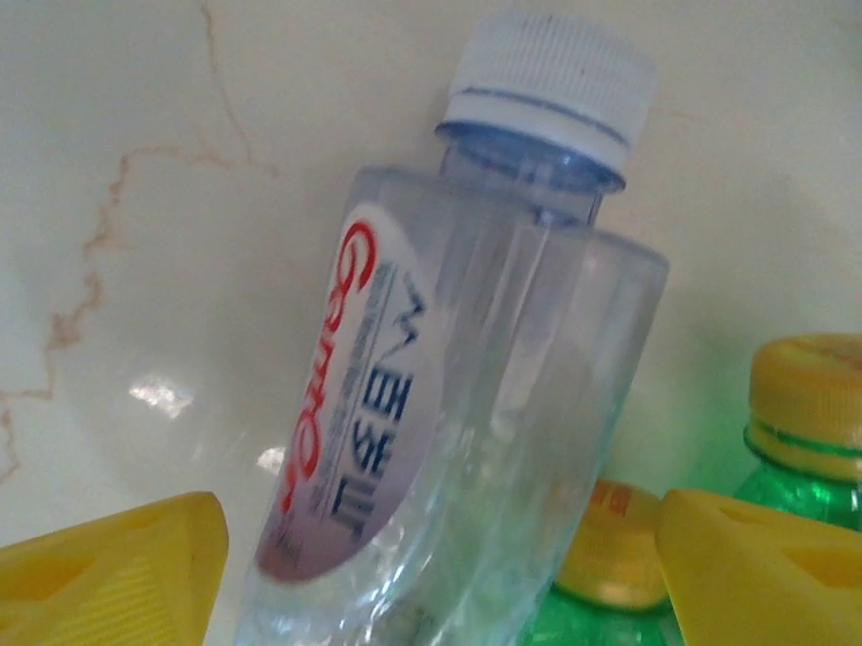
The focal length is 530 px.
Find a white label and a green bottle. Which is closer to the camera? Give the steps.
White label: at (367, 424), depth ≈ 7.5 cm
Green bottle: at (803, 431), depth ≈ 9.7 cm
Depths: 7.5 < 9.7
Closer: white label
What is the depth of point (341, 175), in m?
0.113
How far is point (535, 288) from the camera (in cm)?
7.3
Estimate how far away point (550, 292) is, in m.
0.073
